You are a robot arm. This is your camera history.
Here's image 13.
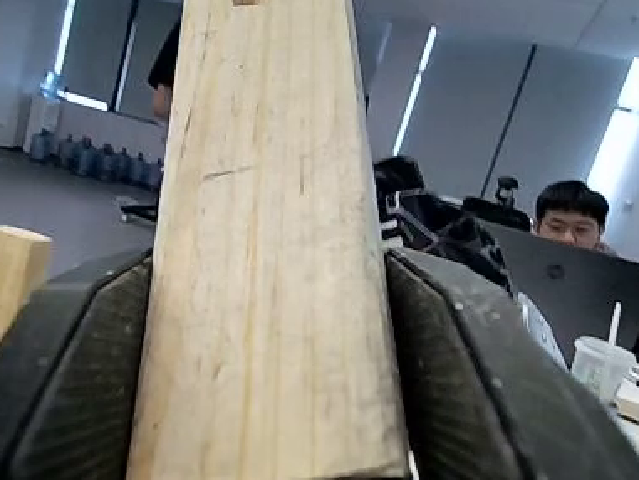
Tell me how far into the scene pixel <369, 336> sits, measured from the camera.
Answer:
0.077 meters.
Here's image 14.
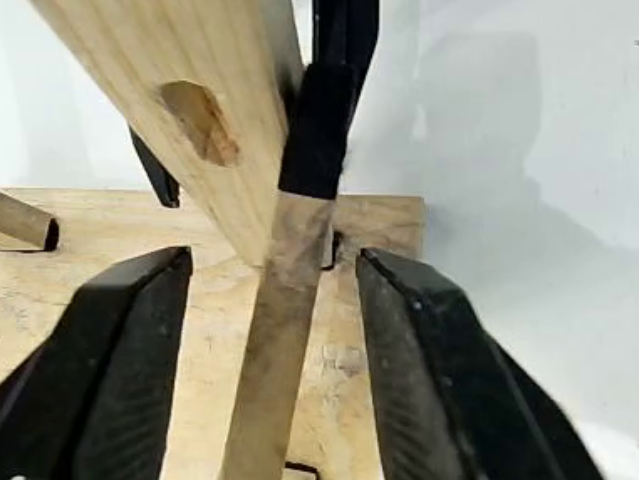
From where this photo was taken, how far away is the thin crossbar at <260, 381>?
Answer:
0.092 meters.
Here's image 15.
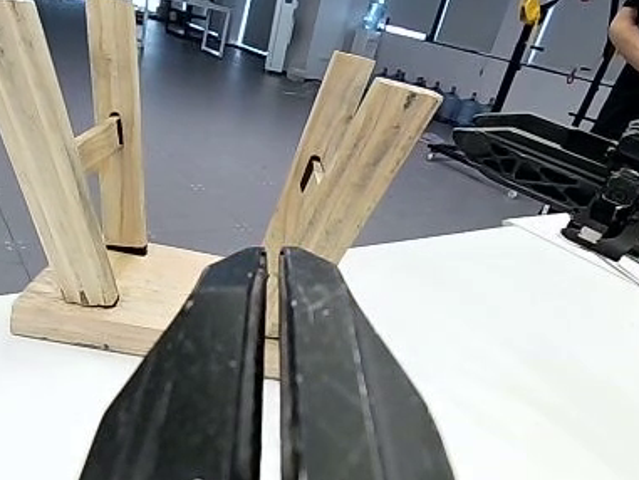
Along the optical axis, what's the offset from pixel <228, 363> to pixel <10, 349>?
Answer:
0.285 meters.
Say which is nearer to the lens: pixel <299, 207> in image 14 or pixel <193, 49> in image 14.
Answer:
Pixel <193, 49> in image 14.
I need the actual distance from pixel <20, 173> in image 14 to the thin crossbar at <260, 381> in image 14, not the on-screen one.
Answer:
0.255 meters.
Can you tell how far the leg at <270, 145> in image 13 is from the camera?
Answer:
0.098 meters.
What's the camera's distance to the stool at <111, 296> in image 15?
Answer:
0.374 meters.
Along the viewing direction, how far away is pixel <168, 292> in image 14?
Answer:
0.087 meters.
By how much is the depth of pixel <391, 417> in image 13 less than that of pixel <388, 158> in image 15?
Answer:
0.222 meters.
